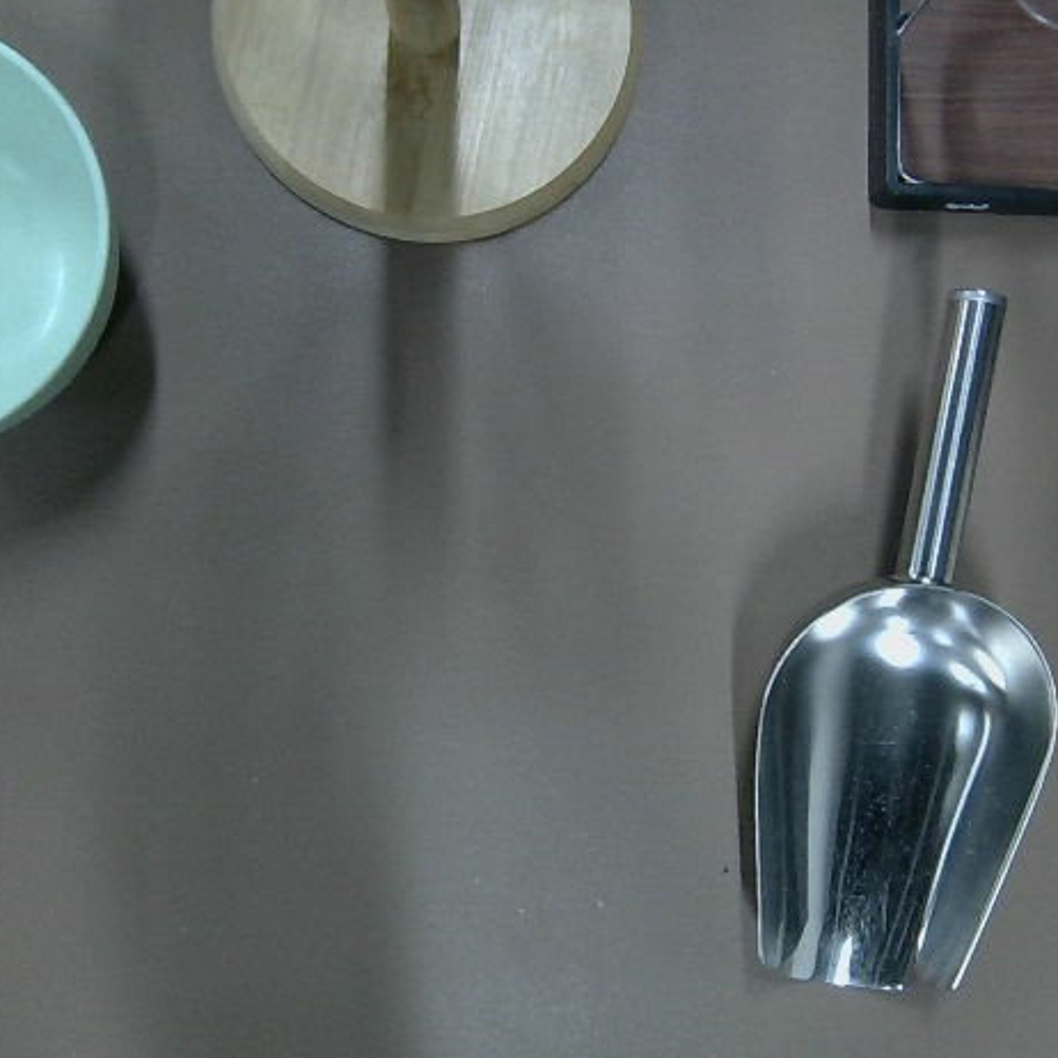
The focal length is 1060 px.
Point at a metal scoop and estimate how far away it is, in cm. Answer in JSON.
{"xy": [905, 731], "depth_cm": 35.0}
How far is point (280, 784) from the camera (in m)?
0.36
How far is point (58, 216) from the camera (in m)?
0.34
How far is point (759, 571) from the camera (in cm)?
37.8
